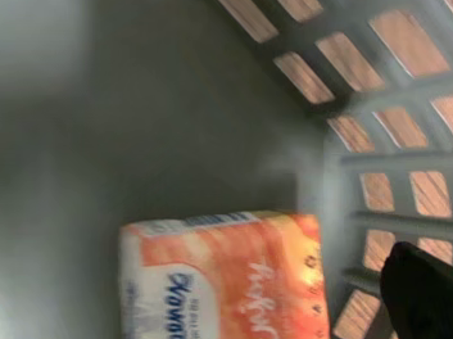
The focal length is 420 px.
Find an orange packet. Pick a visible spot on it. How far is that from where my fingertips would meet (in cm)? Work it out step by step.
Where the fingertips would meet: at (178, 264), depth: about 9.5 cm
Orange packet: at (223, 278), depth: about 13.9 cm
Ahead = object depth - fingertip depth = 13.9 - 9.5 = 4.4 cm
Right of the fingertips: about 1.5 cm
Down from the fingertips: about 2.0 cm
Total distance = sqrt(ahead^2 + right^2 + down^2) = sqrt(4.4^2 + 1.5^2 + 2.0^2) = 5.1 cm
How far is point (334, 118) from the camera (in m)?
0.172
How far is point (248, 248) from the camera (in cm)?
14.5
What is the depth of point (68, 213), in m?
0.146
